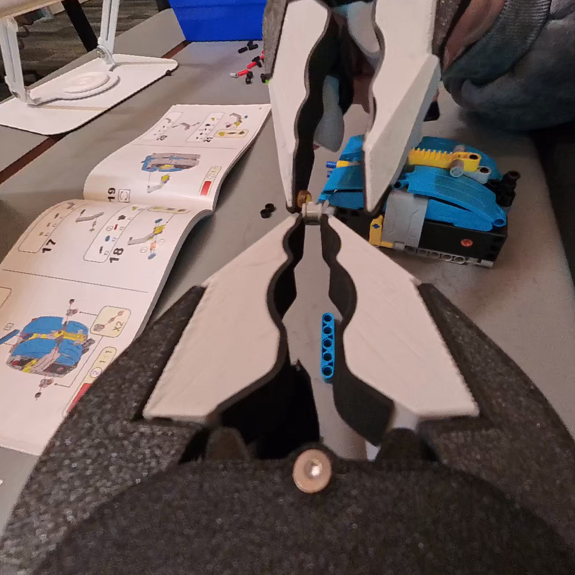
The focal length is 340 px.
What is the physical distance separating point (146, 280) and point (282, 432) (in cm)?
13.4

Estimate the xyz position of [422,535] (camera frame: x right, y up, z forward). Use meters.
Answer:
(0.018, -0.032, 0.048)

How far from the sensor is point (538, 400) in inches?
2.54

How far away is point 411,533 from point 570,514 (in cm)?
2.6

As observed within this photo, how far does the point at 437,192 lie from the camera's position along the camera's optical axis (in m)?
0.18

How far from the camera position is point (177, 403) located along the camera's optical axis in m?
0.07

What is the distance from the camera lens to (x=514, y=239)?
22.3 centimetres

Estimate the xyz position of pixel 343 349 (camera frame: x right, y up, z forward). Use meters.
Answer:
(0.013, -0.013, 0.077)

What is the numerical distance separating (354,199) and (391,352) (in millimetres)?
153

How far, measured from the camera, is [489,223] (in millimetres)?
185

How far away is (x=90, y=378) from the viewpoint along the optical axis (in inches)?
8.35

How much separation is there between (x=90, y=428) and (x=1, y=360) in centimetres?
21.0

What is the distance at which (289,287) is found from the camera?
0.11 meters

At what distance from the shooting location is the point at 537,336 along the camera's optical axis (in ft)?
0.60

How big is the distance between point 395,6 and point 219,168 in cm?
20.5

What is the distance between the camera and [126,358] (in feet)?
0.26

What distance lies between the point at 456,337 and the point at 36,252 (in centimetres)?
29.2

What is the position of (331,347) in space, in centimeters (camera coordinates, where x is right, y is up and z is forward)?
(2.6, -3.2, 19.3)
